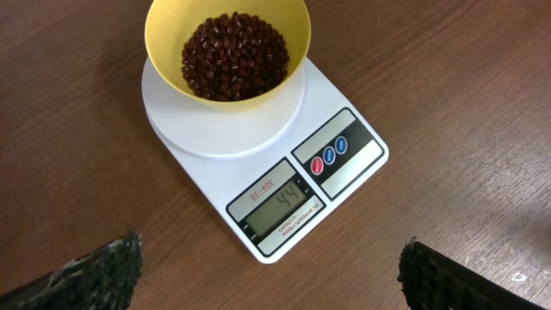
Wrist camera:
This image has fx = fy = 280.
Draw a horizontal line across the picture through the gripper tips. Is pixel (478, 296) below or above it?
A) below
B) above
A
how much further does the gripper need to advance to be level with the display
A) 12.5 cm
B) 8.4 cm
A
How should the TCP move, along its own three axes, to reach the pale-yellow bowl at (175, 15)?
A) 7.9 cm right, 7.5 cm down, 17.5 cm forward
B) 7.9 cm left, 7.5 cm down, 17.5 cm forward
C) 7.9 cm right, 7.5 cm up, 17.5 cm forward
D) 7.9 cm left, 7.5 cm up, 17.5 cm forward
D
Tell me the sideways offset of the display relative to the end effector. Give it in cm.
0.4 cm right
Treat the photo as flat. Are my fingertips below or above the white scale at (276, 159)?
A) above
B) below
B
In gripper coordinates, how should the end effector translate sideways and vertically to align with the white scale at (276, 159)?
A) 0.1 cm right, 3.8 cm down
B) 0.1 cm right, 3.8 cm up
A
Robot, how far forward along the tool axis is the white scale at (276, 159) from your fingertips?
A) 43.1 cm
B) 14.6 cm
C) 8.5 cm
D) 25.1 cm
B
